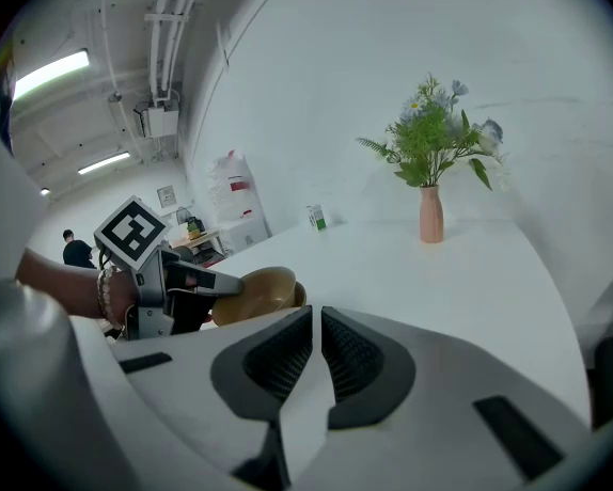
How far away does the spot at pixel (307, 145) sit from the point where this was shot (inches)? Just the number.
25.0
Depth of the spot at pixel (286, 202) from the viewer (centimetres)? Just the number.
92.2
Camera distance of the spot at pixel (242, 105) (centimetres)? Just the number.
83.6
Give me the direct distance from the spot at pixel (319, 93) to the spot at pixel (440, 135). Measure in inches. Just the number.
21.4
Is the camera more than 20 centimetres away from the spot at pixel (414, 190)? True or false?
true
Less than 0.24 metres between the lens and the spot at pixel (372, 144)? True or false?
false
